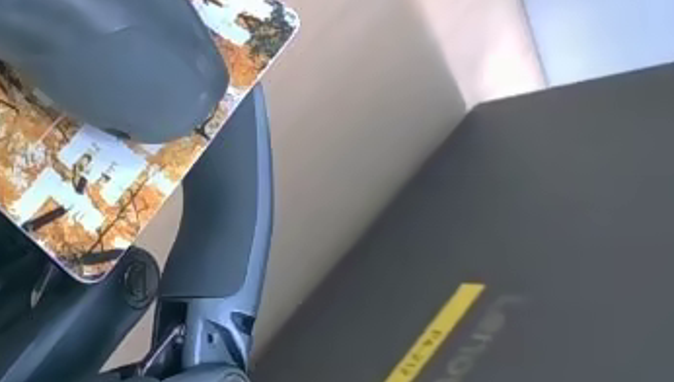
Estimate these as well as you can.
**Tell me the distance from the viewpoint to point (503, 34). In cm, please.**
50.3

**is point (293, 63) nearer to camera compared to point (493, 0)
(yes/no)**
yes

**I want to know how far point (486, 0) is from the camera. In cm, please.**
48.5

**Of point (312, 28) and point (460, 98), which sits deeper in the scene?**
point (460, 98)

